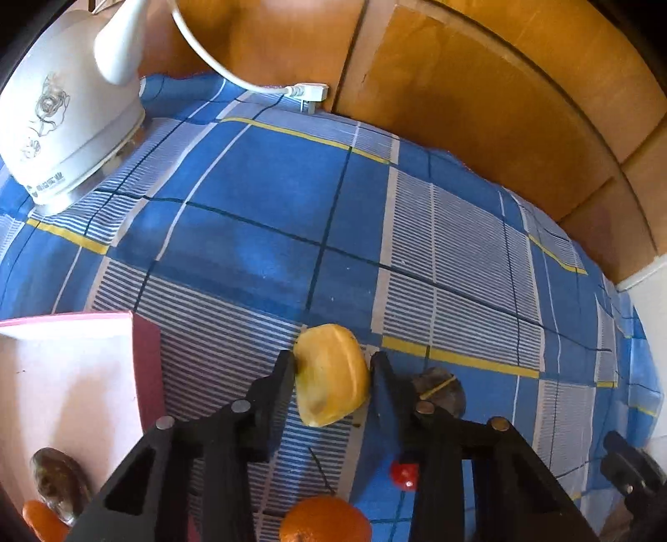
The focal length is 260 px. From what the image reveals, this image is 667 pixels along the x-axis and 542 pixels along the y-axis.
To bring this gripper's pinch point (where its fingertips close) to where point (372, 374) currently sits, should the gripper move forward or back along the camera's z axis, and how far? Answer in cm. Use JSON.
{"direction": "back", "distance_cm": 1.9}

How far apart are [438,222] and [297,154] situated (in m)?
0.127

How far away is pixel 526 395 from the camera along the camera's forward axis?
6.11 inches

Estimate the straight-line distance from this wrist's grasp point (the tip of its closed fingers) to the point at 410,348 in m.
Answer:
0.051

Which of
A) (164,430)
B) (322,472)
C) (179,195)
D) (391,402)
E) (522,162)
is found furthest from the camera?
(522,162)

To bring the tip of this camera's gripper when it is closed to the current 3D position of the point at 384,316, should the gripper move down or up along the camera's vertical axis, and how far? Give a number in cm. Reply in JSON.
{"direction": "up", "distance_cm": 1.9}

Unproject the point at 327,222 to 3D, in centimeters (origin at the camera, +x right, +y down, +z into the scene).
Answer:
(-0.3, -4.5, 16.5)

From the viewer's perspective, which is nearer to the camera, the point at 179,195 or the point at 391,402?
the point at 391,402

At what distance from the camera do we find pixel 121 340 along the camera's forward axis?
100 mm

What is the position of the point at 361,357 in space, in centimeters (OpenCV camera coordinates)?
(1.4, 3.0, 11.3)

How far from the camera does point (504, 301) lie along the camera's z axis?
0.182 metres

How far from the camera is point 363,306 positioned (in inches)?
5.88

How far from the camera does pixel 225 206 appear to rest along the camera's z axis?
0.149 metres

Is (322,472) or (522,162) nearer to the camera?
(322,472)

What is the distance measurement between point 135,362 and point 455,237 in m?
0.226

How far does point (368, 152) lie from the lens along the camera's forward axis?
0.206 metres

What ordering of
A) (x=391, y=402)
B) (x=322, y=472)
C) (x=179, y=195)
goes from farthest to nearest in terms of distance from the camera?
(x=179, y=195)
(x=322, y=472)
(x=391, y=402)

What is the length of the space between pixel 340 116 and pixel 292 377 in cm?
26.1

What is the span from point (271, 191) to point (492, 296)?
189 millimetres

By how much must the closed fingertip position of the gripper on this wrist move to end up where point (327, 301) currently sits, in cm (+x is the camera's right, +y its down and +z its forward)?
(-0.2, -2.9, 1.4)

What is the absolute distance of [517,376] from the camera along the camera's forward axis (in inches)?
6.28

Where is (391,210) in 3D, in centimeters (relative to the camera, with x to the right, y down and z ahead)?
(4.6, -6.1, 18.4)

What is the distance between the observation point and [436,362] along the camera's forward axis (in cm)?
14.8

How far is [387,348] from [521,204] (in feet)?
0.900

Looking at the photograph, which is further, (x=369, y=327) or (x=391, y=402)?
(x=369, y=327)

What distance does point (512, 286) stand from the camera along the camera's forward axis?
0.191 m

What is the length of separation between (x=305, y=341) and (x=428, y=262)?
4.24 inches
